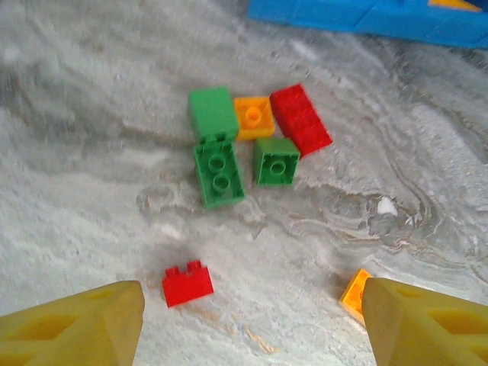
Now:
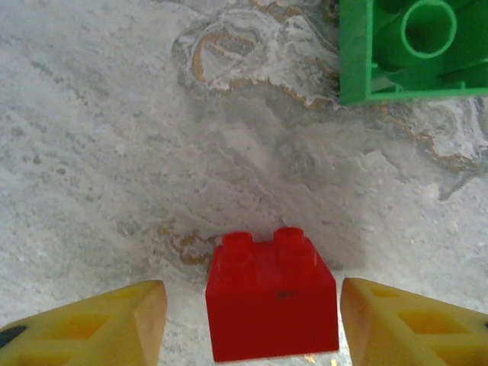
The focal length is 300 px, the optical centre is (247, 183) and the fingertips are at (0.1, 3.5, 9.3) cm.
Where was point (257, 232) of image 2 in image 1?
[180, 267]
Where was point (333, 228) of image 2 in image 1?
[213, 259]
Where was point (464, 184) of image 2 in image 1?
[261, 231]
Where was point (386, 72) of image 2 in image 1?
[217, 195]
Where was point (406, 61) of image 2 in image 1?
[219, 191]
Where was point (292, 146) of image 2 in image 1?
[189, 228]
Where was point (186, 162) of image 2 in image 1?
[146, 242]
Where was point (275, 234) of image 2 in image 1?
[188, 266]
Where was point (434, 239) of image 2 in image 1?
[255, 255]
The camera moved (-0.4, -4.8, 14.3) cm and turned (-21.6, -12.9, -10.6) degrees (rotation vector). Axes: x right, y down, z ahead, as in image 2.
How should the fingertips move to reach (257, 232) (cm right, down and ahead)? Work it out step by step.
Match in image 1: (180, 267)
Lens distortion: small
Without the rotation = (180, 267) rotated by (21.6, 12.9, 10.6) degrees = (247, 144)
Parallax in y = 144 - 232 = -88 px
Pixels from centre = 144 - 183 = -39 px
Depth = (focal length * move down - pixels from centre * move ahead) / parallax = (300 * (-4.8) - (-39) * 14.3) / (-88) = (-1440 - (-557.7)) / (-88) = -882.3 / (-88) = 10.0 cm
Right of the camera = (x - centre x) * depth / focal length = (257 - 247) * 10.0 / 300 = 0.3 cm
Down from the camera = (y - centre y) * depth / focal length = (232 - 183) * 10.0 / 300 = 1.6 cm
Offset = (right, down, depth) - fingertips = (0.3, 1.6, 10.0) - (0.1, 3.5, 9.3) = (0.2, -1.9, 0.7) cm
Would the fingertips close on that exact spot? maybe
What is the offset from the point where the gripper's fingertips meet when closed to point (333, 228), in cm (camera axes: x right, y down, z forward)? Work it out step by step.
Match in image 1: (213, 259)
Lens distortion: small
Without the rotation = (213, 259) rotated by (21.6, 12.9, 10.6) degrees = (279, 143)
Parallax in y = 143 - 228 = -85 px
Pixels from centre = 143 - 183 = -40 px
Depth = (focal length * move down - pixels from centre * move ahead) / parallax = (300 * (-4.8) - (-40) * 14.3) / (-85) = (-1440 - (-572)) / (-85) = -868 / (-85) = 10.2 cm
Right of the camera = (x - centre x) * depth / focal length = (333 - 247) * 10.2 / 300 = 2.9 cm
Down from the camera = (y - centre y) * depth / focal length = (228 - 183) * 10.2 / 300 = 1.5 cm
Offset = (right, down, depth) - fingertips = (2.9, 1.5, 10.2) - (0.1, 3.5, 9.3) = (2.8, -2.0, 0.9) cm
Would the fingertips close on that exact spot? no
